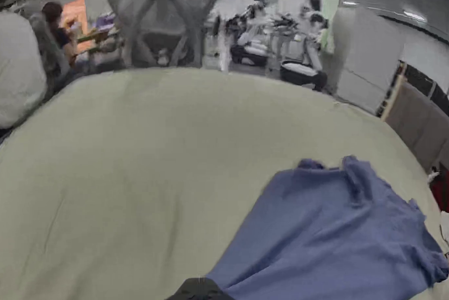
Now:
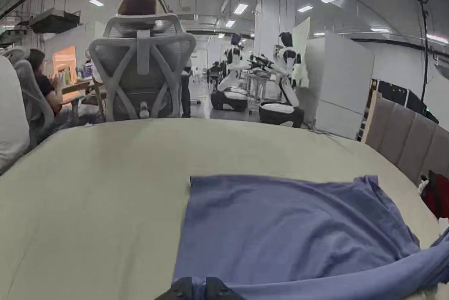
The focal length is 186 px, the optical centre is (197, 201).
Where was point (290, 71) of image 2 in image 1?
[316, 35]
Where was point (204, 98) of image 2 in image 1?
[223, 51]
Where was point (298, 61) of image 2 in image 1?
[325, 26]
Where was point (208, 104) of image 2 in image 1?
[227, 57]
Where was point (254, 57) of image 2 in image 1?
[278, 15]
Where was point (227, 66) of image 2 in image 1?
[249, 20]
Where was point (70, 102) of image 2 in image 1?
[86, 51]
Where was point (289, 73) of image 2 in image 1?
[315, 36]
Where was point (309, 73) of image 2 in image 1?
[336, 40]
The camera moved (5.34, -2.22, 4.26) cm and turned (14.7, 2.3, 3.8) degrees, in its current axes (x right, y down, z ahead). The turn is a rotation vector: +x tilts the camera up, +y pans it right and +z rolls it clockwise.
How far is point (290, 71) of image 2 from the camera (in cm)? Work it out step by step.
Match in image 1: (316, 35)
Lens distortion: too large to triangulate
Estimated depth ≈ 201.7 cm
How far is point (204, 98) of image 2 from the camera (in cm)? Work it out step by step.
Match in image 1: (223, 51)
Lens distortion: too large to triangulate
Estimated depth ≈ 377.5 cm
